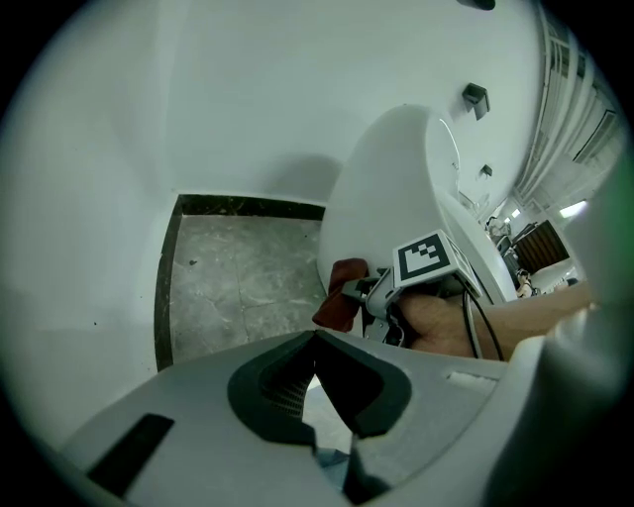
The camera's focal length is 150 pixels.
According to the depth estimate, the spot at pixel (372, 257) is 11.3 inches from the camera.
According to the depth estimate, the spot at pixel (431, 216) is 7.6 inches from the camera.
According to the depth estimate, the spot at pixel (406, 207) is 8.8 inches from the camera.
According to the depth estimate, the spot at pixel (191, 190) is 16.2 inches from the camera.
